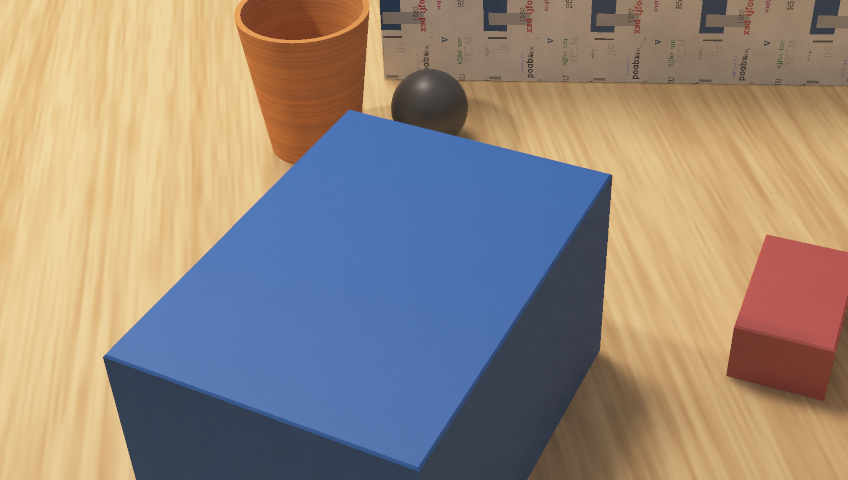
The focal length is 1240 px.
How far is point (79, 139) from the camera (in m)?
0.665
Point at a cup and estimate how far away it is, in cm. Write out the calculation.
Position in the image: (306, 68)
Endpoints: (253, 82), (363, 82)
Size in pixels = 363 − 253 = 110 px
Physical size ≈ 5.4 cm
Depth = focal length × physical size / size in pixels = 1240 × 5.4 / 110 = 60.9 cm
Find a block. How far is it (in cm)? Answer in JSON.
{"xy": [791, 318], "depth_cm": 49.2}
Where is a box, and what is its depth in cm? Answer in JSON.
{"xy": [376, 318], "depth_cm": 40.6}
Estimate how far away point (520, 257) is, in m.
0.428
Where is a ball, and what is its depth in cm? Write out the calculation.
Position in the image: (430, 102)
Endpoints: (395, 90), (467, 108)
Size in pixels = √((467 − 395)² + (108 − 90)²) = 74 px
Physical size ≈ 3.7 cm
Depth = focal length × physical size / size in pixels = 1240 × 3.7 / 74 = 62.0 cm
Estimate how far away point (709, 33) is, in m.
0.666
